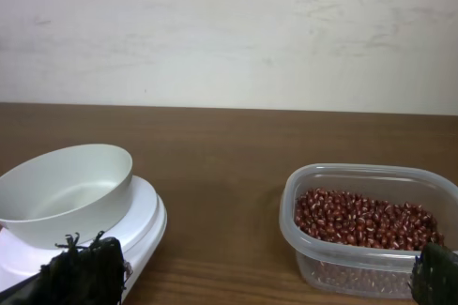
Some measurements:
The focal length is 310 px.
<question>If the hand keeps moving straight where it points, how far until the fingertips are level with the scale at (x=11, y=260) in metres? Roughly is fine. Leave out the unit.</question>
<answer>0.12</answer>
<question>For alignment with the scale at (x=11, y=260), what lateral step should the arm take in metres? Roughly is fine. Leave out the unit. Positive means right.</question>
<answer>-0.23</answer>
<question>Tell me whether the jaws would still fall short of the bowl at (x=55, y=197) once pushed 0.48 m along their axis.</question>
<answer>No.</answer>
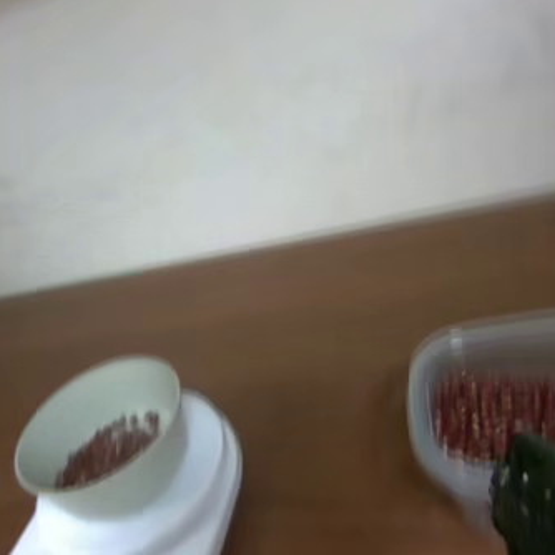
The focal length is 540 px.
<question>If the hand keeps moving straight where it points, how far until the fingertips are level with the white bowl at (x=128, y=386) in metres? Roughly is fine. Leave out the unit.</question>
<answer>0.27</answer>
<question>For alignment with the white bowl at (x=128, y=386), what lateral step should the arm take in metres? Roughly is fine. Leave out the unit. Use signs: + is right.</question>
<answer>-0.09</answer>
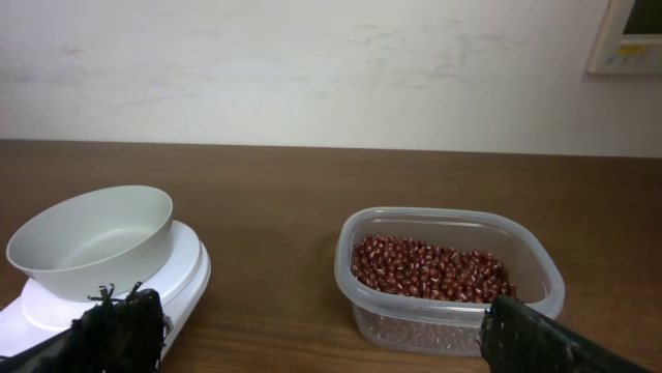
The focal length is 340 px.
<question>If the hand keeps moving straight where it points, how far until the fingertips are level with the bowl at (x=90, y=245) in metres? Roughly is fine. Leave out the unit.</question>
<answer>0.20</answer>
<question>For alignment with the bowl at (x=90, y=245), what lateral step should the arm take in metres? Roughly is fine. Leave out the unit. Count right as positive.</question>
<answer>-0.23</answer>
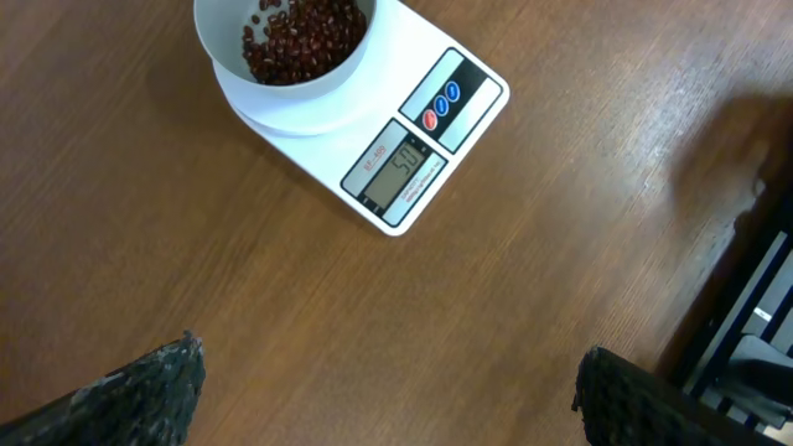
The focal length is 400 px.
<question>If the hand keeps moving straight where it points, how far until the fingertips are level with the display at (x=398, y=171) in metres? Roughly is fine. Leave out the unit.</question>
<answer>0.23</answer>
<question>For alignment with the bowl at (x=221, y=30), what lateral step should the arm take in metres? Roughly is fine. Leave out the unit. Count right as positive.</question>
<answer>-0.12</answer>
